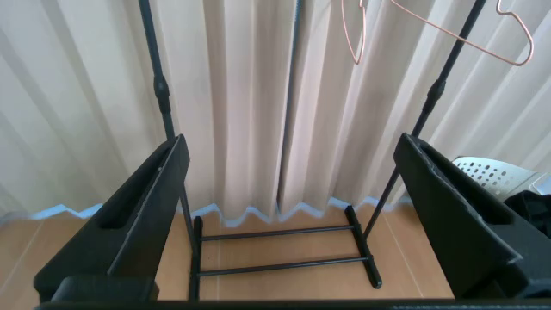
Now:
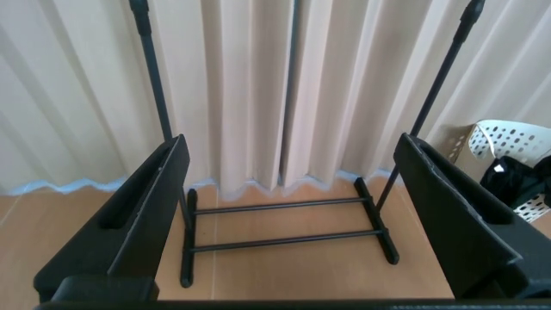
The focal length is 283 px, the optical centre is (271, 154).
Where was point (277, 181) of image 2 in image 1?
[275, 208]
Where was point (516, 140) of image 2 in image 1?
[491, 175]
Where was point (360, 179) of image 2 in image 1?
[350, 207]
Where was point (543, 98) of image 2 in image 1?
[512, 140]
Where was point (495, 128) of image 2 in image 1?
[472, 164]
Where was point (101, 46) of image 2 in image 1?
[123, 105]
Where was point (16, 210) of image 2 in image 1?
[41, 236]
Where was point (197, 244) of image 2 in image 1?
[202, 268]
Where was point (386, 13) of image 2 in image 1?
[370, 75]
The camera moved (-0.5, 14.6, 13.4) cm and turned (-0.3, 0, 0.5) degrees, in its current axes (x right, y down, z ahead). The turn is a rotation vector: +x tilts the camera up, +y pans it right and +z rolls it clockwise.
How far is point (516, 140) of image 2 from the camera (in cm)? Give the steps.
In image 1: (491, 175)
Lens distortion: small
Corrected for the turn = (491, 175) rotated by (0.3, 0, -0.5) degrees = (491, 172)
Disparity in y = 172 - 140 = 32 px
Pixels from centre = 172 - 154 = 18 px
Depth = (focal length * move down - pixels from centre * move ahead) / disparity = (283 * 14.6 - 18 * 13.4) / 32 = (4131.8 - 241.2) / 32 = 3890.6 / 32 = 121.6 cm
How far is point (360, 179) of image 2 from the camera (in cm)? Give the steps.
In image 1: (350, 207)
Lens distortion: small
Corrected for the turn = (350, 207) rotated by (0.3, 0, -0.5) degrees = (350, 205)
Disparity in y = 205 - 179 = 26 px
Pixels from centre = 205 - 154 = 51 px
Depth = (focal length * move down - pixels from centre * move ahead) / disparity = (283 * 14.6 - 51 * 13.4) / 26 = (4131.8 - 683.4) / 26 = 3448.4 / 26 = 132.6 cm
